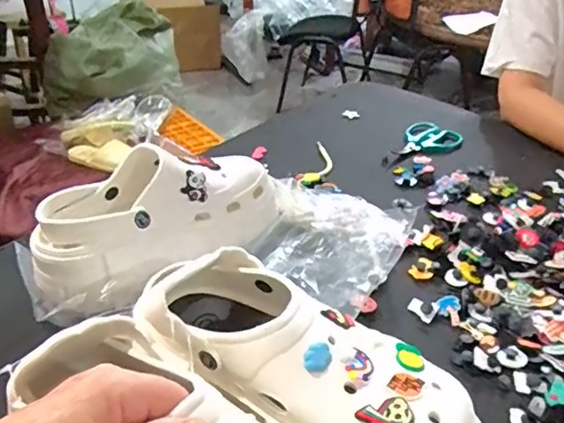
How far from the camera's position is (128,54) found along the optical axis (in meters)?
1.762

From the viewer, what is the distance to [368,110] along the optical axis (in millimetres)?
920

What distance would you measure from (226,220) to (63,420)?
314 millimetres

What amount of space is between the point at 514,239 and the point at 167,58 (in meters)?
1.487

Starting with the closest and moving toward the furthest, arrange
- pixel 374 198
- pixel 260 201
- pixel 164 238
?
pixel 164 238, pixel 260 201, pixel 374 198

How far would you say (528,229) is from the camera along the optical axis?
606mm

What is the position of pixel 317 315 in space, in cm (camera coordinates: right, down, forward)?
(2.4, 7.0, 36.2)

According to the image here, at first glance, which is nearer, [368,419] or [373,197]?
[368,419]

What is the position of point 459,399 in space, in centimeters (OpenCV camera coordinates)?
(11.2, 11.9, 34.0)

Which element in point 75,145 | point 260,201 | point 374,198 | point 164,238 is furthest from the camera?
point 75,145

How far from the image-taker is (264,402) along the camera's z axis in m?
0.347

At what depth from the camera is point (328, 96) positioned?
1005 mm

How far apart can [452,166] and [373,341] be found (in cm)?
46.3

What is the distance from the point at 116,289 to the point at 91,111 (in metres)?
1.329

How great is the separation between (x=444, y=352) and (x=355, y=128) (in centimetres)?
47.5

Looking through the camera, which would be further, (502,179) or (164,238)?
(502,179)

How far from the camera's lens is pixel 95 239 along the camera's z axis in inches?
18.47

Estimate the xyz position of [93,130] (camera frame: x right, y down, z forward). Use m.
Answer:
(-0.527, -0.226, 1.497)

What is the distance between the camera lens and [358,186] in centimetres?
71.6

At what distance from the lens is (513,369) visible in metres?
0.454

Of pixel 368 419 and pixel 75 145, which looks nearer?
pixel 368 419

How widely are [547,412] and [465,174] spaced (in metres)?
0.392

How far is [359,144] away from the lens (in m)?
0.820
